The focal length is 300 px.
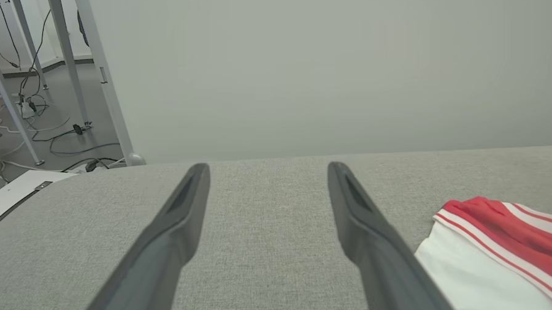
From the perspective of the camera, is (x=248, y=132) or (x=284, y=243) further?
(x=248, y=132)

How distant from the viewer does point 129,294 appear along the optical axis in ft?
0.192

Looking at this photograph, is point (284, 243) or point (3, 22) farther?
point (3, 22)

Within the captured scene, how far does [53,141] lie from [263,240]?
1495mm

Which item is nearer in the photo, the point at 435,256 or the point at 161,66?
the point at 435,256

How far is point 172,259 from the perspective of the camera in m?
0.072

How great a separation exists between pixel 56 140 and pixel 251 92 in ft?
4.109

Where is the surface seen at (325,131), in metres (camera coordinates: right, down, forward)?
(0.108, -0.052, 0.661)

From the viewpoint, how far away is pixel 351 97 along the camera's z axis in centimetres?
62.1

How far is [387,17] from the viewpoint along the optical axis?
21.26 inches

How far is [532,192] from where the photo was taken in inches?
13.86

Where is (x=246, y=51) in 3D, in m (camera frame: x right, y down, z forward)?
(-0.056, -0.201, 0.572)

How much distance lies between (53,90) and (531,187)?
8.681ft

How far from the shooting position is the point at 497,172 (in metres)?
0.394

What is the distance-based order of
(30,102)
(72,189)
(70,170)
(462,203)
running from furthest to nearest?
(30,102)
(70,170)
(72,189)
(462,203)

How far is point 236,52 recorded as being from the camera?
57.4 centimetres

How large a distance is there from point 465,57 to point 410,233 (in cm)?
44.5

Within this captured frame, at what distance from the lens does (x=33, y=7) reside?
2.214 m

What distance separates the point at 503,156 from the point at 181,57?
56.6 centimetres

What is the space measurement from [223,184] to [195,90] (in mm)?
308

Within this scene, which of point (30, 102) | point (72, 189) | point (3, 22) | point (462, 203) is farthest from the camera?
point (3, 22)

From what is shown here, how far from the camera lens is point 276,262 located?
0.881ft

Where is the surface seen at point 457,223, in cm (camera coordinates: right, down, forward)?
(17.2, 6.6, 29.3)
